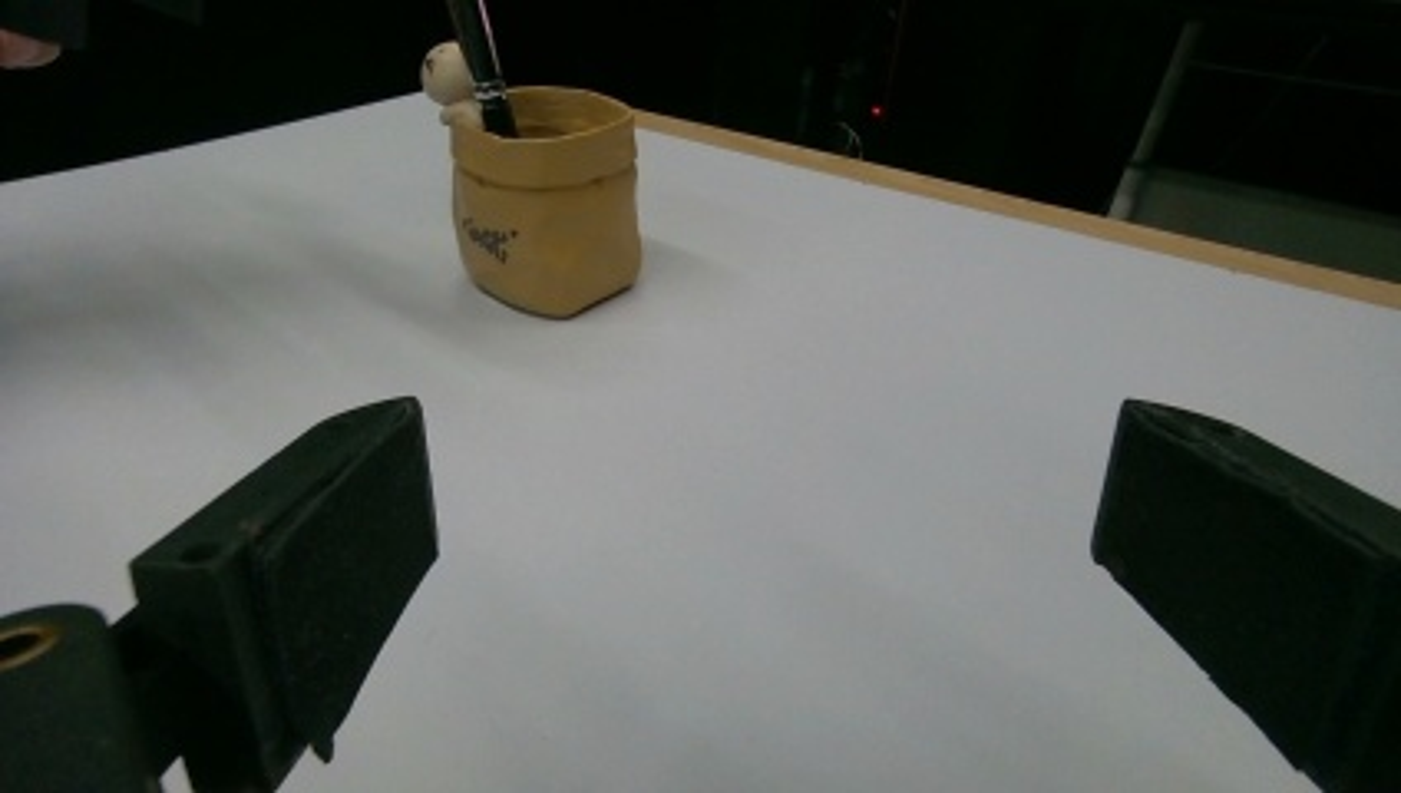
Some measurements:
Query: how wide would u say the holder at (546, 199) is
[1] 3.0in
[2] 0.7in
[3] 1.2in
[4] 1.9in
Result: [1]
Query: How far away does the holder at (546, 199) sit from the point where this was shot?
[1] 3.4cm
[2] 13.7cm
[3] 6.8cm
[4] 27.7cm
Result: [4]
